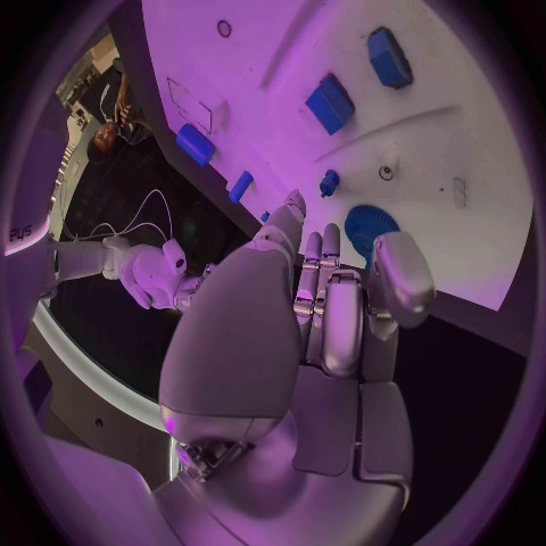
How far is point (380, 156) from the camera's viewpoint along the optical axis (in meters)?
0.078

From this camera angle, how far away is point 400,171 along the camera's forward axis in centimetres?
7.5

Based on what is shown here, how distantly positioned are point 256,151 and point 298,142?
7.1 centimetres

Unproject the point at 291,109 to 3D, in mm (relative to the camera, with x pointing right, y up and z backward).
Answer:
(12, 93, -85)

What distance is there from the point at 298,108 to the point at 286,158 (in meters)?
0.062

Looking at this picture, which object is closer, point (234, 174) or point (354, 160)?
point (354, 160)

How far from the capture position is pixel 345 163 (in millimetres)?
104

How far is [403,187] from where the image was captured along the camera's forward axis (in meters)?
0.082

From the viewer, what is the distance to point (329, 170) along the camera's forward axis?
121mm

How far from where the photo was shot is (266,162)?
16.6 centimetres

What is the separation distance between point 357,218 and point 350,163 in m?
0.047

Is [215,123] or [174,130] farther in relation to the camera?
[174,130]

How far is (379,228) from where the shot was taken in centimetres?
11.8

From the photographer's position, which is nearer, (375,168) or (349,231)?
(375,168)

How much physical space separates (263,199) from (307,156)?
13.0 cm

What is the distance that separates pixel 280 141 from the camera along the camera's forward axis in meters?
0.128

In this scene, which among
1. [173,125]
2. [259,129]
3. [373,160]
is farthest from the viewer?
[173,125]

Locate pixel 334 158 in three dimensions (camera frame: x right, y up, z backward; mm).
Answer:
(48, 75, -107)

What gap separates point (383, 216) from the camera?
112mm

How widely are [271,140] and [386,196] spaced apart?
0.374 ft

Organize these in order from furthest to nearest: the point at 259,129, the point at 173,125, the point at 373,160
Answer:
the point at 173,125 → the point at 259,129 → the point at 373,160

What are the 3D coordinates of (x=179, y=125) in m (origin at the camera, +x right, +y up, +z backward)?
(-0.169, 0.209, -0.192)

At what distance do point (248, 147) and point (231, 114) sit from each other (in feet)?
0.130
